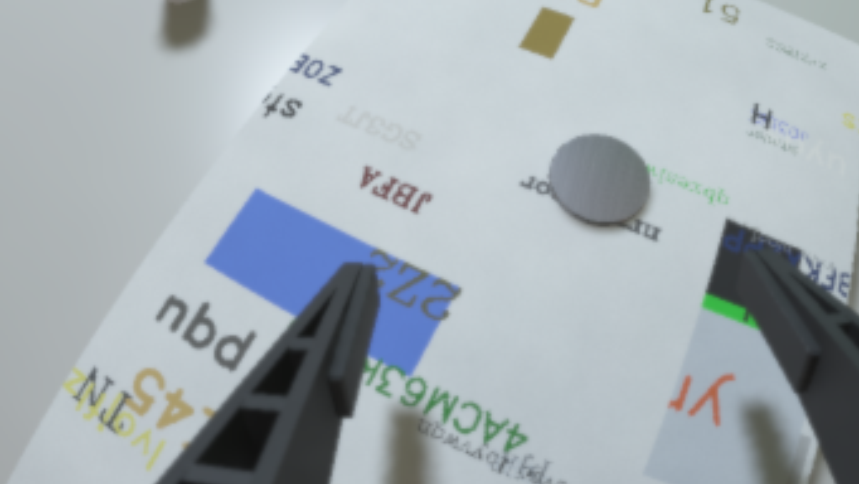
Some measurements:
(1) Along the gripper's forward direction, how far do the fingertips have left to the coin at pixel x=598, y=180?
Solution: I'd say 4.2 cm.
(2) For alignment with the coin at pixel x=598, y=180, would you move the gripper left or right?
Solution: right
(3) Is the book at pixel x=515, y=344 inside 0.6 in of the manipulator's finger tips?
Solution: no
